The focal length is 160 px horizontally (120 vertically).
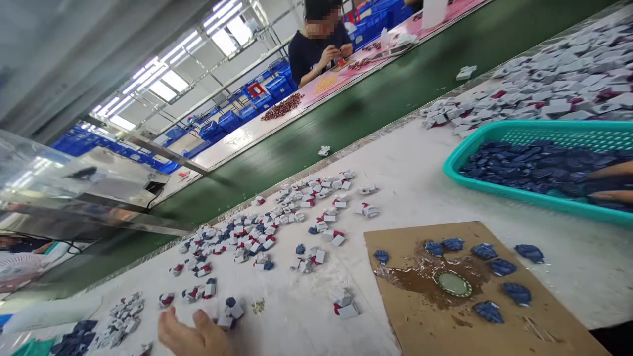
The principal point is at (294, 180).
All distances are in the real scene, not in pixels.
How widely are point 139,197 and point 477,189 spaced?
4.761ft

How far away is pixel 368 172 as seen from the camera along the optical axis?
354mm

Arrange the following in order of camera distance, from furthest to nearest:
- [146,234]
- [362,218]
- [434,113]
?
[146,234]
[434,113]
[362,218]

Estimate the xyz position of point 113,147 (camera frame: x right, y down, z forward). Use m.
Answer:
(-3.018, -0.738, 2.607)

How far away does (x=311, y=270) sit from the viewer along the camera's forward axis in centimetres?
28.5

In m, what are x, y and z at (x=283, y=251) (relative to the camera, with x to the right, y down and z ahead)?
(-0.023, 0.198, 0.329)

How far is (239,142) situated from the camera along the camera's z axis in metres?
0.922

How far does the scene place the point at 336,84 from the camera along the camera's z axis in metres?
0.733

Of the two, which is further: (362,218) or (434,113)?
(434,113)

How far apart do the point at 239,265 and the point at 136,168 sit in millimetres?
1195

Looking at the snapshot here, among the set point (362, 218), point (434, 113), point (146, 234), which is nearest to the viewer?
point (362, 218)

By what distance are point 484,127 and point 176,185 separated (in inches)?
51.03

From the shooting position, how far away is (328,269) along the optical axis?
27.2 cm

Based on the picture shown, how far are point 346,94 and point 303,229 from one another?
763mm

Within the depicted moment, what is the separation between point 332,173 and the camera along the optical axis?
1.273ft

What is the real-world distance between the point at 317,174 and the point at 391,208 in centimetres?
19.7

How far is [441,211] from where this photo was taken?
9.85 inches

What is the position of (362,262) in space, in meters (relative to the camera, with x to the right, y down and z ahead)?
(0.109, 0.176, 0.253)

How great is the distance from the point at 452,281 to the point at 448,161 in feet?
0.707

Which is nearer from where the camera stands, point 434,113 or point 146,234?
point 434,113

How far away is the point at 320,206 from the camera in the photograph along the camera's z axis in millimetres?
356

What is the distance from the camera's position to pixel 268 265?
31.7 cm
